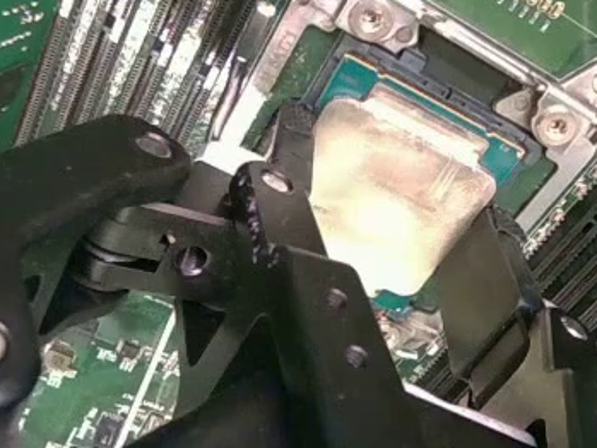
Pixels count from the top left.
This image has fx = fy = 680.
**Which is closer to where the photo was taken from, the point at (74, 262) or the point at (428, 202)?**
The point at (74, 262)

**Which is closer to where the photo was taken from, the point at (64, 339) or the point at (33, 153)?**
The point at (33, 153)

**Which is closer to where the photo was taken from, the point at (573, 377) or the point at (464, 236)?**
The point at (573, 377)

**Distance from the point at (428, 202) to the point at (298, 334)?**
Approximately 7.6 centimetres

